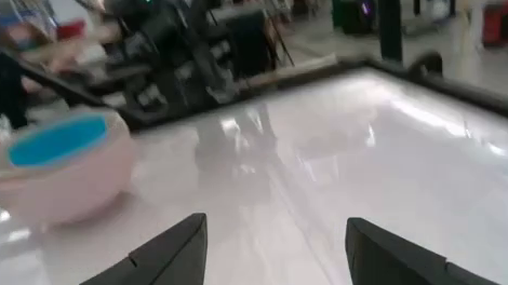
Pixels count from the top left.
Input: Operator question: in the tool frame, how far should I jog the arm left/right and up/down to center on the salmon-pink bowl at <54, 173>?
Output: You'd move 21.4 centimeters to the left and 7.9 centimeters down.
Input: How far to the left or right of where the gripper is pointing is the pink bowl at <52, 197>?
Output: It's 22.2 centimeters to the left.
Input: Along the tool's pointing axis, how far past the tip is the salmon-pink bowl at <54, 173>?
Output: Approx. 25.3 centimeters.
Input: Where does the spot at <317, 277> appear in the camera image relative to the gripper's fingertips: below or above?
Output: In the camera image, the spot at <317, 277> is below the gripper's fingertips.
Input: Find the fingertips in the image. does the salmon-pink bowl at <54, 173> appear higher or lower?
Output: In the image, the salmon-pink bowl at <54, 173> appears higher than the fingertips.
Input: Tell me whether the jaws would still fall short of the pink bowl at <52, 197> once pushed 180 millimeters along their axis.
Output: Yes.
